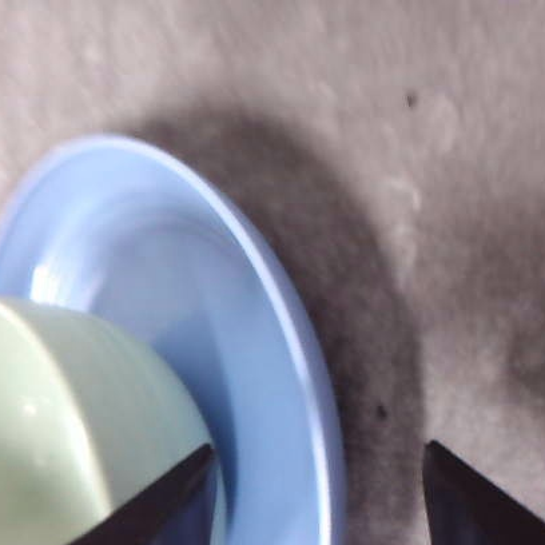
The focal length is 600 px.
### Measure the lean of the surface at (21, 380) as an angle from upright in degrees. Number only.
38

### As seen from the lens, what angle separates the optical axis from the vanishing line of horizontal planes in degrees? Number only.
46

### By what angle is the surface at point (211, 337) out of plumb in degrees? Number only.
89

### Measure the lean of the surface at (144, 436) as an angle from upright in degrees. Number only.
18

